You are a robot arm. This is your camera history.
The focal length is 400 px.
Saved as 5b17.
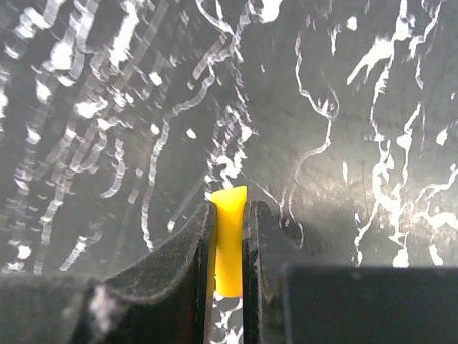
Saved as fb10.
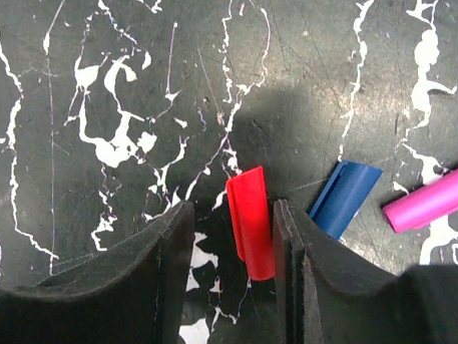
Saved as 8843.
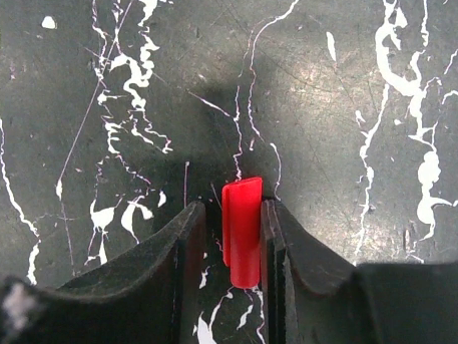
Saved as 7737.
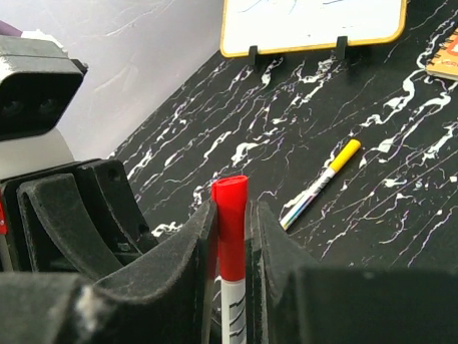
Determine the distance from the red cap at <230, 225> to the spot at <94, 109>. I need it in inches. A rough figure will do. About 24in
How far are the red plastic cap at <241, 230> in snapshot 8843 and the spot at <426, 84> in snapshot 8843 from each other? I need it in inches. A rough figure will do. About 3in
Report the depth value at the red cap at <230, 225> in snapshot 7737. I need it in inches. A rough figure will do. About 6in
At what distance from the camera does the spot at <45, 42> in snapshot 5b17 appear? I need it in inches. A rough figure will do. About 12in
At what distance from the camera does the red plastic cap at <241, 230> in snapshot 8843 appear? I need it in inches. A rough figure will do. About 6in
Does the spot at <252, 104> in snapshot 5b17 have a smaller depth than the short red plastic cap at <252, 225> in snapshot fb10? Nope
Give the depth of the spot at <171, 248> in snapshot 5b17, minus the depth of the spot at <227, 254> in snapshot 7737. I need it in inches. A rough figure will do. -2in
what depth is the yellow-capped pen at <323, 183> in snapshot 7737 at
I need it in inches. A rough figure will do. About 16in
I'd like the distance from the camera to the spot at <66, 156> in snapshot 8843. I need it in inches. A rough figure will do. About 6in
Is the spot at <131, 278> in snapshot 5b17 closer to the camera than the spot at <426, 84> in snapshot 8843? Yep
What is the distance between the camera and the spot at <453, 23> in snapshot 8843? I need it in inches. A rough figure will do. About 5in
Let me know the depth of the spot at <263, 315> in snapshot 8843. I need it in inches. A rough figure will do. About 6in
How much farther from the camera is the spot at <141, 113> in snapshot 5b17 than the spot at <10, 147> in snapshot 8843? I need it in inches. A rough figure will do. 5in
